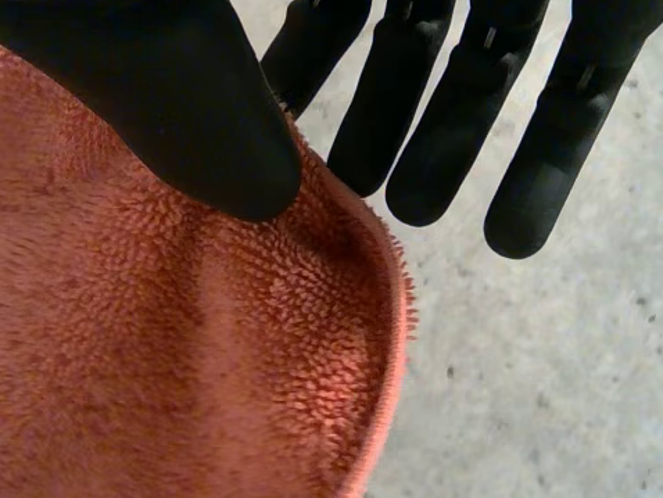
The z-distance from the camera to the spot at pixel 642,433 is 23.5in.
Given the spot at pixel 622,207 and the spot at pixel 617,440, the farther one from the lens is the spot at pixel 622,207.
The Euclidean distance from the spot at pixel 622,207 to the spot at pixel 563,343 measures 8.0in.
